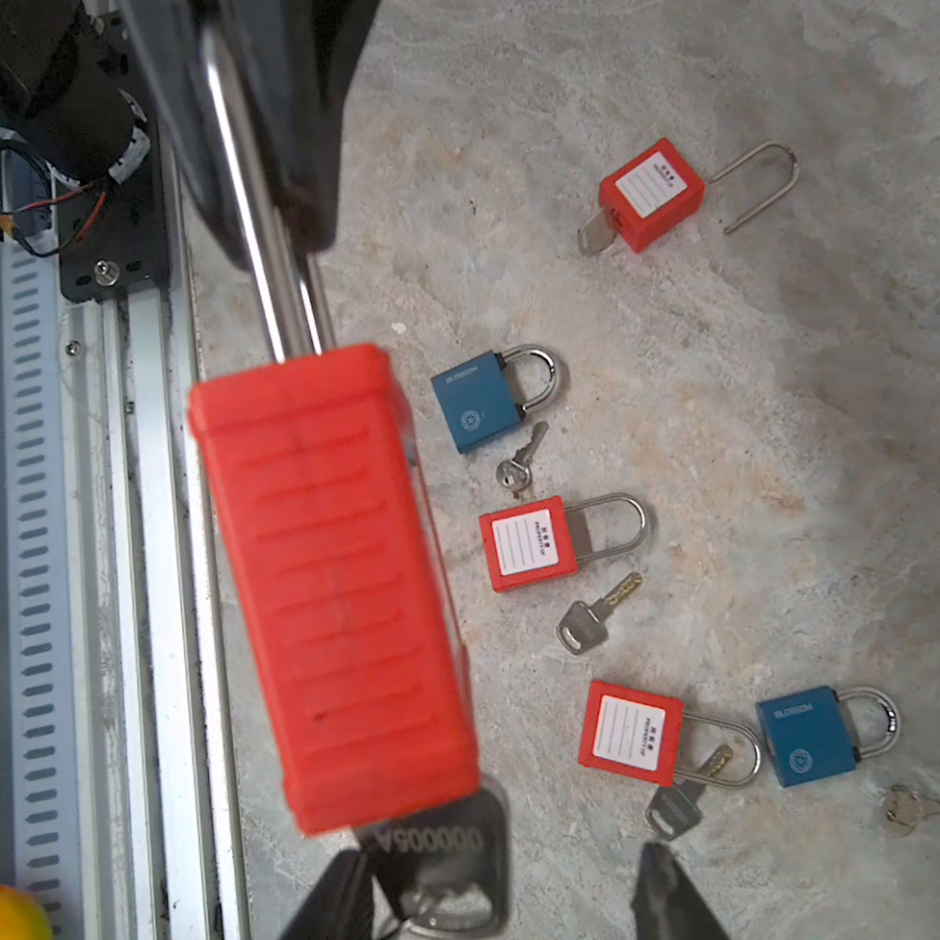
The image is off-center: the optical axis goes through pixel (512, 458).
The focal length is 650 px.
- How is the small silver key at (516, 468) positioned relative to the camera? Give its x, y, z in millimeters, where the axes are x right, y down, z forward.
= [17, -23, 365]
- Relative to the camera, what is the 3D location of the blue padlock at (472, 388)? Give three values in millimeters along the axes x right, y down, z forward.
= [-8, -65, 362]
